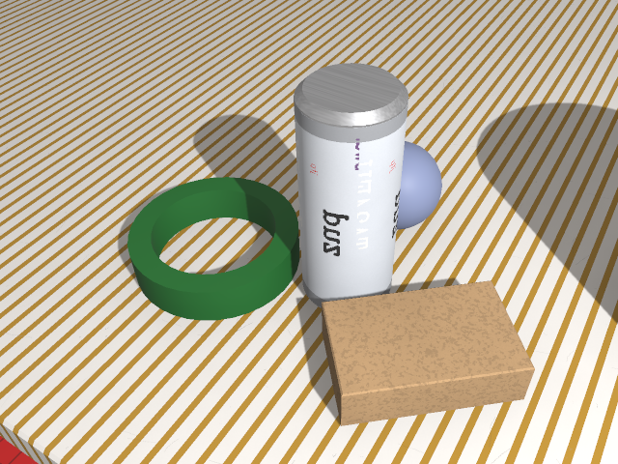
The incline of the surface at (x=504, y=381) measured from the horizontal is 90 degrees.
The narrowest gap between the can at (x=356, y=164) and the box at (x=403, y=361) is 0.7 centimeters.
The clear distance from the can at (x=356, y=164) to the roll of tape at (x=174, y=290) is 0.6 centimeters.
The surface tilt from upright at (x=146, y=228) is 89 degrees.
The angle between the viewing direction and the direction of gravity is 47 degrees.
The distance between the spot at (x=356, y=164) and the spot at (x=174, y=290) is 13.1 centimeters.
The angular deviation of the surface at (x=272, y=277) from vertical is 0 degrees.
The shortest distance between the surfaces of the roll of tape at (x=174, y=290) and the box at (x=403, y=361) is 3.8 centimeters.
